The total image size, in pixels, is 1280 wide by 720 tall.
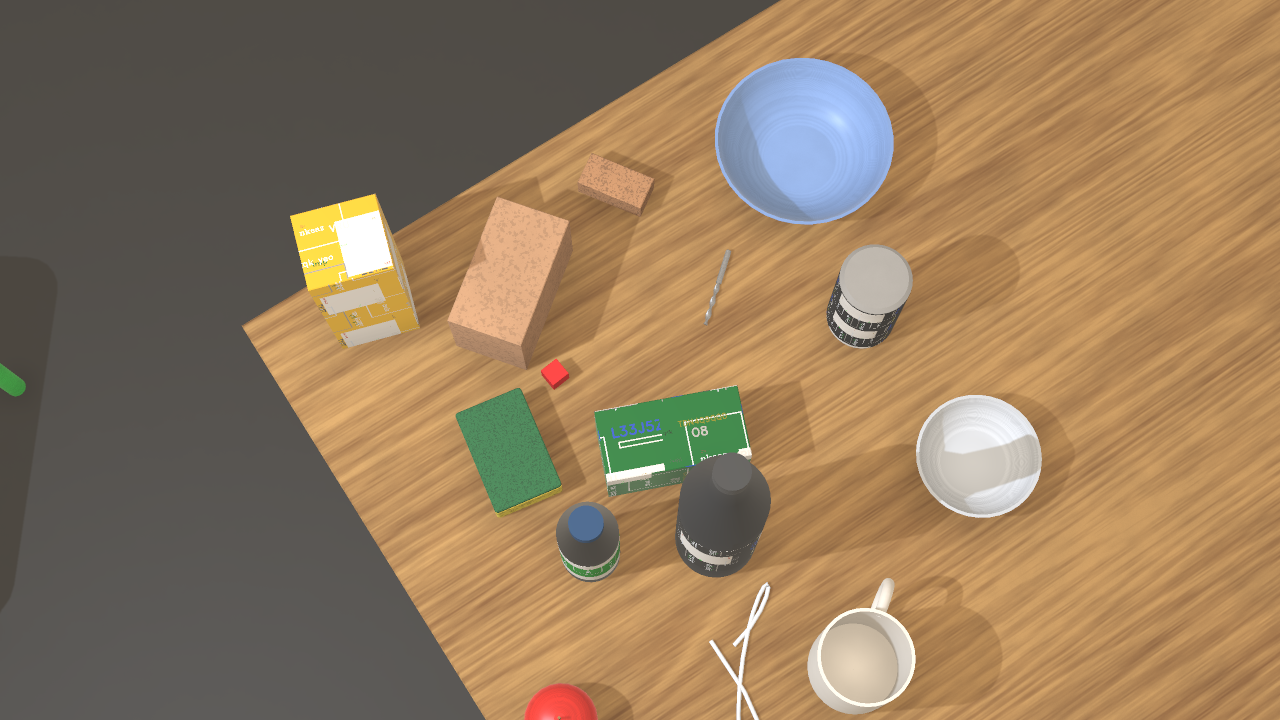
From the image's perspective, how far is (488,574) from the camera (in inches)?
64.04

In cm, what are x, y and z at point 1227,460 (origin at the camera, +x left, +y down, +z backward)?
(-55.4, 9.5, -165.6)

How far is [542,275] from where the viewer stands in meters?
1.612

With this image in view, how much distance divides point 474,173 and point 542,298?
1.124 meters

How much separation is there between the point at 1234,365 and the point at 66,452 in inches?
66.64

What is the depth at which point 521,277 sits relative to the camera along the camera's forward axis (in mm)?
1612

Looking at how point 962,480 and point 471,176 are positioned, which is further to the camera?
point 471,176

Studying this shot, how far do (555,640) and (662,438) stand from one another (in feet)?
0.696

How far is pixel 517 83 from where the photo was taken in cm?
275.2

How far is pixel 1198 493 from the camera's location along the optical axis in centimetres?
164.7

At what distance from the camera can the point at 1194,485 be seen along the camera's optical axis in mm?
1649

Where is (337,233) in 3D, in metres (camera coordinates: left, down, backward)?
(0.262, -0.109, -1.518)

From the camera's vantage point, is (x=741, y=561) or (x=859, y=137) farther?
(x=859, y=137)

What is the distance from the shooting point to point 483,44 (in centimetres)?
277.0

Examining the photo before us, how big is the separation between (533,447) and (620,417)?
93 millimetres

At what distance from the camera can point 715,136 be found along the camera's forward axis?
1686 mm

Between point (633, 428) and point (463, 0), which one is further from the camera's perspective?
point (463, 0)
